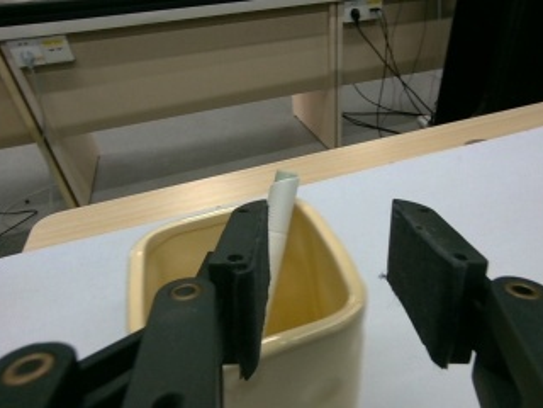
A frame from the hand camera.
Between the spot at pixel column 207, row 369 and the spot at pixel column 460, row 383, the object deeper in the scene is the spot at pixel column 460, row 383.
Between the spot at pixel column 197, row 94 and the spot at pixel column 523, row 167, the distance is one hundred thirty-six centimetres.
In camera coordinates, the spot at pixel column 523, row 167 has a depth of thirty-eight centimetres.
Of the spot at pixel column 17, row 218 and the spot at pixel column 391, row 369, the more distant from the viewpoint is the spot at pixel column 17, row 218.
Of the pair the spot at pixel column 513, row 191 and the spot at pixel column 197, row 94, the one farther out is the spot at pixel column 197, row 94.
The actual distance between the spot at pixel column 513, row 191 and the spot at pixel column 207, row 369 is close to thirty-nine centimetres.
